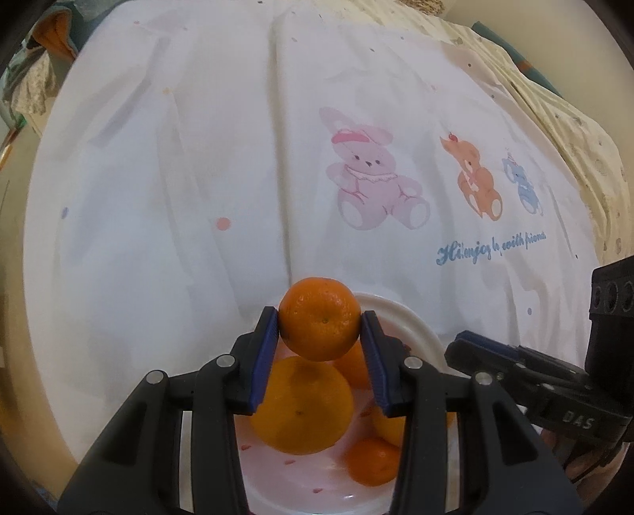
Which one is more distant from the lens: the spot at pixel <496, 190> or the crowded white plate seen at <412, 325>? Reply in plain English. The spot at pixel <496, 190>, it's more distant.
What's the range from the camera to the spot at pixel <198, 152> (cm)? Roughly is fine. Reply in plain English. It's roughly 18 centimetres from the lens.
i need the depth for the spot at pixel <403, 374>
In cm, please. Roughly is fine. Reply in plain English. Maybe 7 centimetres.
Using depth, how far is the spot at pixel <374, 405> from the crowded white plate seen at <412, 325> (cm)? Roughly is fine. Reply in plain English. 7 centimetres or so.
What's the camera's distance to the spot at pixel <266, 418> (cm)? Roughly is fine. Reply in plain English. The spot at pixel <266, 418> sits about 11 centimetres away.
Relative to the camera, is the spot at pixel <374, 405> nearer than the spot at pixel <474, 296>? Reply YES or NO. YES.
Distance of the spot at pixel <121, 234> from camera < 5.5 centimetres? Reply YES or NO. NO.
